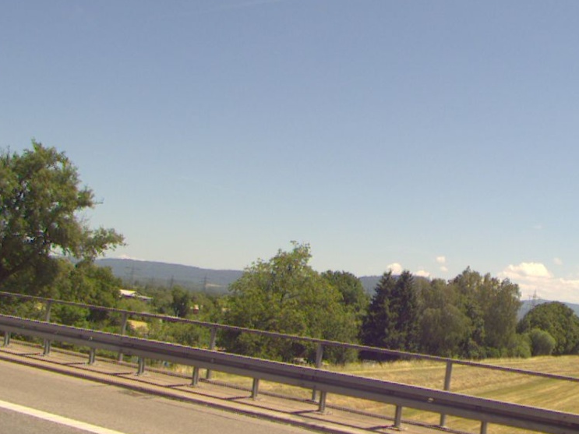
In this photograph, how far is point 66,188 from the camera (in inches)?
2477

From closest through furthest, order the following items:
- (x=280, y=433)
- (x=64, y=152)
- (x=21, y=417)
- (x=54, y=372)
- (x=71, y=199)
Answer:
(x=21, y=417) < (x=280, y=433) < (x=54, y=372) < (x=71, y=199) < (x=64, y=152)

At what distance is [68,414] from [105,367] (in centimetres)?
516

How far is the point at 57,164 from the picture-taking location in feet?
209

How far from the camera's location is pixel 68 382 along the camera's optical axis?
13005 mm

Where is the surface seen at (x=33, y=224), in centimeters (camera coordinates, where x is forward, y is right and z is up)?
(6176, -1913, -75)

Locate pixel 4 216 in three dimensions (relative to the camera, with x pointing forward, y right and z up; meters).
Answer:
(64.49, -22.12, -0.26)

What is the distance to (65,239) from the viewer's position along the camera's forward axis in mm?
61399

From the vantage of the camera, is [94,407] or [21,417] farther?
[94,407]

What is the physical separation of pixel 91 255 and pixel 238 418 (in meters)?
56.7

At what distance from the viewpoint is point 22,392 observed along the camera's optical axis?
11.3 meters

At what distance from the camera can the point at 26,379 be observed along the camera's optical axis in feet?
41.9

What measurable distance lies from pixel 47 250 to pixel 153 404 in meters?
56.4

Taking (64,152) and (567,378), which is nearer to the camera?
(567,378)

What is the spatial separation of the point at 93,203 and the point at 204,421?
5459 centimetres

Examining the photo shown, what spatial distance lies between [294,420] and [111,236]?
56.0m

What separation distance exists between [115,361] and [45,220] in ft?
153

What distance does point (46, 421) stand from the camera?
29.3ft

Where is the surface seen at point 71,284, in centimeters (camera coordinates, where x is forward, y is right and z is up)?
(6221, -1665, -523)

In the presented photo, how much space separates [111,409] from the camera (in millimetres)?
10499

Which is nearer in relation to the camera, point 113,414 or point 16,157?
point 113,414

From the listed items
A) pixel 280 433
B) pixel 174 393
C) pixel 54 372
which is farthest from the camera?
pixel 54 372

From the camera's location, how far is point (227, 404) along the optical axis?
11654 millimetres
